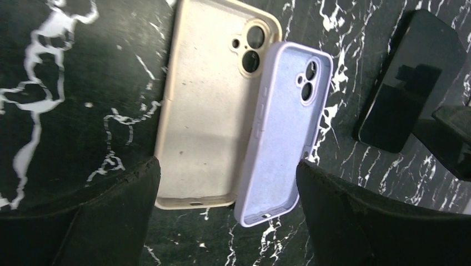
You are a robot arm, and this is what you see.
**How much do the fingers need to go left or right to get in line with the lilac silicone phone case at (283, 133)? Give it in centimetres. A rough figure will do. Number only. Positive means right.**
+5

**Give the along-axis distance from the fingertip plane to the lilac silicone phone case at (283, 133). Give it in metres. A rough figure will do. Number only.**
0.05

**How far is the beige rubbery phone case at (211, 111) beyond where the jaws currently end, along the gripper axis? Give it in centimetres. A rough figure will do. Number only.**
4

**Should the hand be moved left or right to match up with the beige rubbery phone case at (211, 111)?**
left

